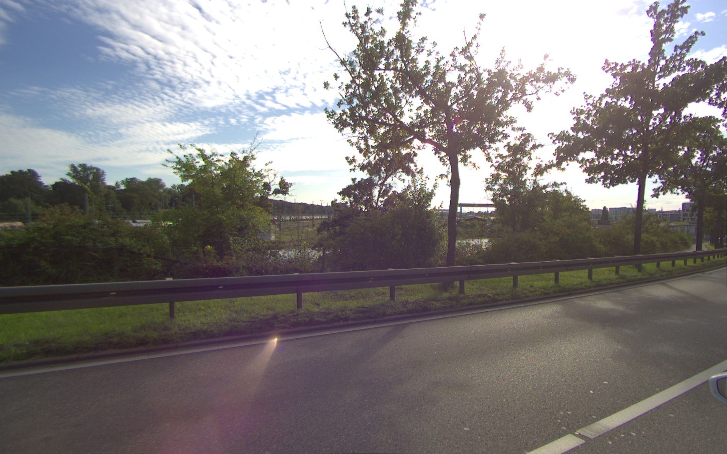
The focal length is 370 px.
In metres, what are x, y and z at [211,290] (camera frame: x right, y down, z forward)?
(-2.25, 0.85, 5.43)

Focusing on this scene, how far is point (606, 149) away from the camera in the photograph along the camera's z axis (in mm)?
15989

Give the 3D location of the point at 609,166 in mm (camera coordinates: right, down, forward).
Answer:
(9948, -2505, 15267)

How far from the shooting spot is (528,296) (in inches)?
343

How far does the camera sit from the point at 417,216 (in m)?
12.8

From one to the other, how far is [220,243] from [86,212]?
3488mm

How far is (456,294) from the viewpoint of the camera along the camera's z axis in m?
8.03

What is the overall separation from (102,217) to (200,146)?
2891mm

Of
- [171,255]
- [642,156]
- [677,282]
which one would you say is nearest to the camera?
[171,255]

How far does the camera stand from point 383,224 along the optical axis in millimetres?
12531

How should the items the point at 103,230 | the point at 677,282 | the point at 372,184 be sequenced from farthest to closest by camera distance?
the point at 372,184, the point at 677,282, the point at 103,230

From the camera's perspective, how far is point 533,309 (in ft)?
24.3

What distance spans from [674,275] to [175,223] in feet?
56.2

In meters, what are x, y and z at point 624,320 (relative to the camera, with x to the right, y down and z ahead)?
(4.60, 1.56, 6.65)

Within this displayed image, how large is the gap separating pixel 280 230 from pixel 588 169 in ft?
41.9

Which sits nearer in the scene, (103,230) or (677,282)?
(103,230)

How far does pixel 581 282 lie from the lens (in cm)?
1036

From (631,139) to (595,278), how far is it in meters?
7.05

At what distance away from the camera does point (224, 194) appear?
11.3 m

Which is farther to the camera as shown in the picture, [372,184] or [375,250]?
[372,184]

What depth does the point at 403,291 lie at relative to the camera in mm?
8376

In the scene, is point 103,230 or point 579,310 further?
point 103,230

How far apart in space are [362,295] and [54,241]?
274 inches
